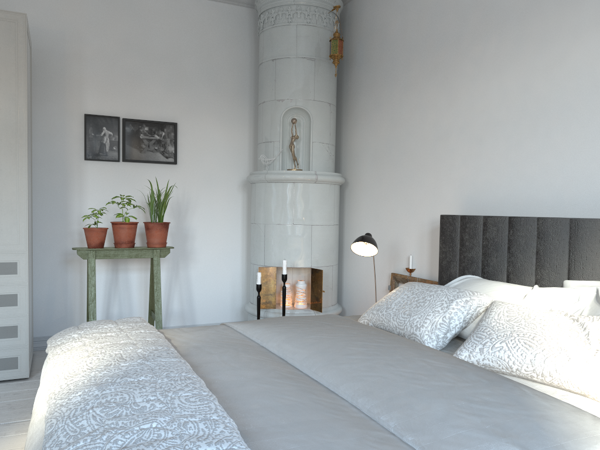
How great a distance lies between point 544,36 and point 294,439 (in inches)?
91.0

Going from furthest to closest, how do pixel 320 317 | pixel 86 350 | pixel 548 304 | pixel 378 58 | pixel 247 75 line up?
pixel 247 75, pixel 378 58, pixel 320 317, pixel 548 304, pixel 86 350

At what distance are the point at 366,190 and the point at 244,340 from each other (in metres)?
2.21

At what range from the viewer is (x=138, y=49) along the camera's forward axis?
13.2ft

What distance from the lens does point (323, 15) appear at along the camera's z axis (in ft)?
12.7

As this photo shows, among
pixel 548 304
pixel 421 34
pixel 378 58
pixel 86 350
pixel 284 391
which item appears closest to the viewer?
pixel 284 391

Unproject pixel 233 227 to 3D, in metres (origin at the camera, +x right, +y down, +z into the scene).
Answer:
(-0.57, -0.06, 4.42)

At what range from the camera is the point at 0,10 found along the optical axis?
118 inches

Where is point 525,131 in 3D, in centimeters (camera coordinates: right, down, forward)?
(114, -52, 263)

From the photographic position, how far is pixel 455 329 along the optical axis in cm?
201

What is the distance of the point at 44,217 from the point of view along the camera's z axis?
12.5 feet

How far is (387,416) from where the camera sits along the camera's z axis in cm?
126

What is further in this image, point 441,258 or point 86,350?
point 441,258

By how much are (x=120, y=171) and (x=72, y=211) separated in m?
0.46

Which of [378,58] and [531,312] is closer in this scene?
[531,312]

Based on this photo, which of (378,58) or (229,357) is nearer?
(229,357)

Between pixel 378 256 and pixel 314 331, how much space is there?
2007 millimetres

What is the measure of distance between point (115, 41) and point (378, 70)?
2.00m

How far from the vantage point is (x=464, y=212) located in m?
3.03

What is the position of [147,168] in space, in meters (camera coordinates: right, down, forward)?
(-1.20, -0.52, 4.09)

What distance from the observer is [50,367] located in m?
1.63

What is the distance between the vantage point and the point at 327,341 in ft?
5.82

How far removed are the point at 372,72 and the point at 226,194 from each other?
1.53m
